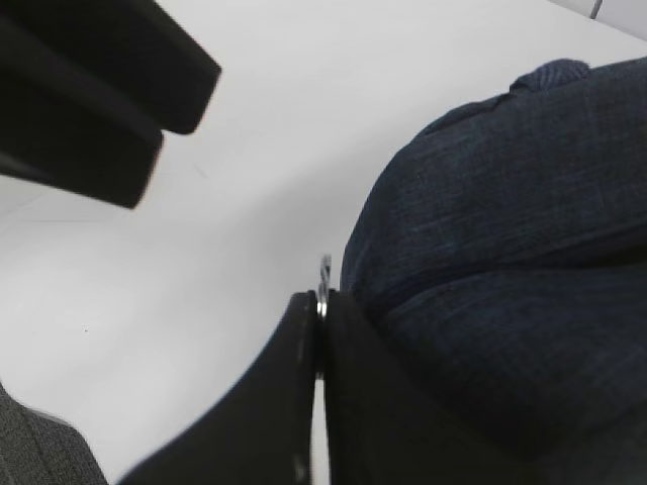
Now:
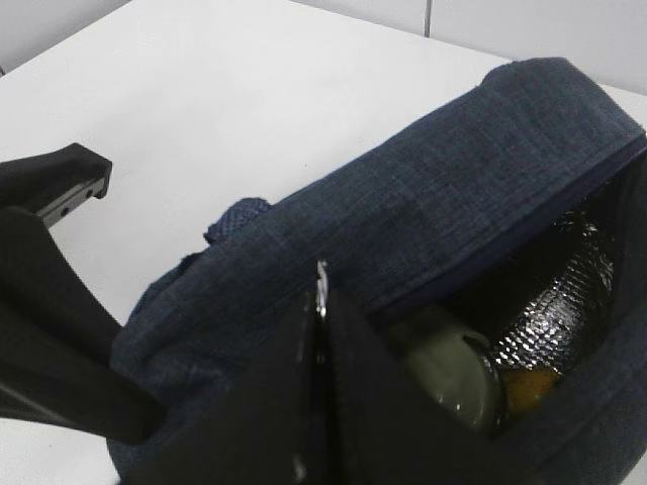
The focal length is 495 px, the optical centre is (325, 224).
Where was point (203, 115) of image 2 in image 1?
[357, 50]
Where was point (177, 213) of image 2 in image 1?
[323, 136]
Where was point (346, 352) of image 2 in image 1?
on the gripper
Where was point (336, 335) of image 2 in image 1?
on the gripper
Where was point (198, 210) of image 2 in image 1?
[345, 137]
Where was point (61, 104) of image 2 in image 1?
[218, 17]
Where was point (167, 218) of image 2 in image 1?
[313, 139]
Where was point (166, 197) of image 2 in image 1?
[314, 119]
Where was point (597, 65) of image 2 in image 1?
out of view
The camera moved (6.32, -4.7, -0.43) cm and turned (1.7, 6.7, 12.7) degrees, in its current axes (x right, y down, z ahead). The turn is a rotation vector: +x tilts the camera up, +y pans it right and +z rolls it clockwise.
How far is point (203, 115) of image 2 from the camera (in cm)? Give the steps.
In image 1: (357, 50)
Lens distortion: small
With the camera's turn undone = (357, 50) rotated by (-1.7, -6.7, -12.7) degrees = (262, 69)
Shift in x = 262 - 203 = 59 px
Pixels from centre = 262 - 325 = -63 px
Depth = (focal length · move right - pixels from centre · move ahead) / shift = (495 · 6.32 - (-63) · (-0.43)) / 59 = (3128.4 - 27.09) / 59 = 3101.31 / 59 = 52.6 cm
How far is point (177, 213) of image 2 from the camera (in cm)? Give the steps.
In image 1: (323, 136)
Lens distortion: small
With the camera's turn undone = (323, 136) rotated by (-1.7, -6.7, -12.7) degrees = (248, 159)
Shift in x = 248 - 177 = 71 px
Pixels from centre = 248 - 325 = -77 px
Depth = (focal length · move right - pixels from centre · move ahead) / shift = (495 · 6.32 - (-77) · (-0.43)) / 71 = (3128.4 - 33.11) / 71 = 3095.29 / 71 = 43.6 cm
